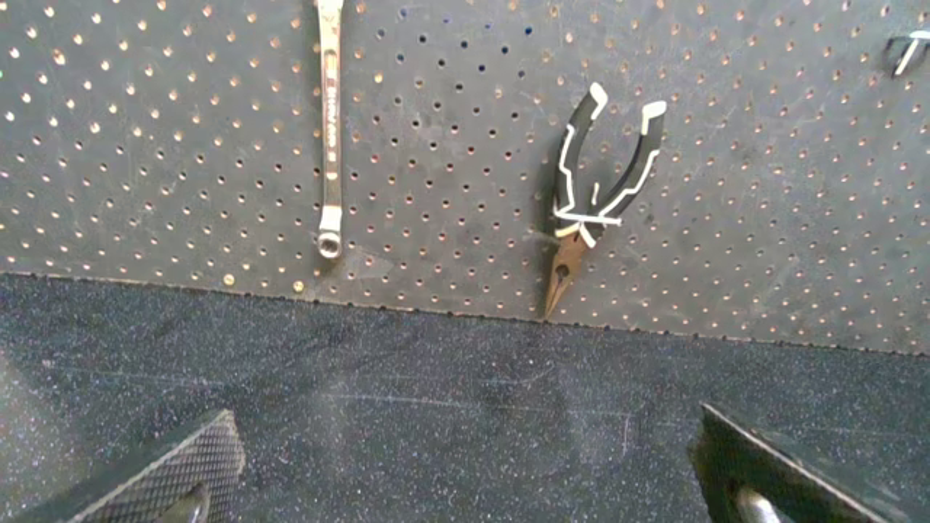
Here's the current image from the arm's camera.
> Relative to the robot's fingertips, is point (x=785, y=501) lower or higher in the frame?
Lower.
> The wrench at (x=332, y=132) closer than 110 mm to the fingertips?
No.
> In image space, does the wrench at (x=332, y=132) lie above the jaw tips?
Yes.
